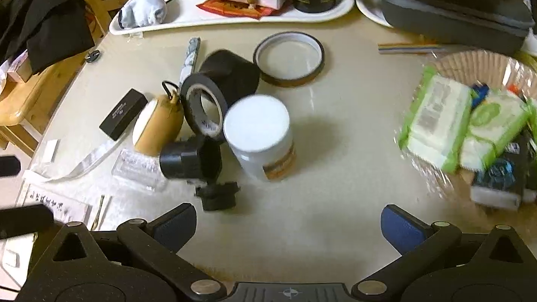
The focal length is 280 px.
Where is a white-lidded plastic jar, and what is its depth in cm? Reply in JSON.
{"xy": [261, 137], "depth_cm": 21.2}
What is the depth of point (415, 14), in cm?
27.8
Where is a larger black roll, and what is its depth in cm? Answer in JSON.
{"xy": [233, 72], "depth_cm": 25.6}
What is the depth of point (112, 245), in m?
0.067
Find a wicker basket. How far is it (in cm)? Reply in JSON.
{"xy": [479, 69], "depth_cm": 27.7}
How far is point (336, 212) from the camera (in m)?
0.238
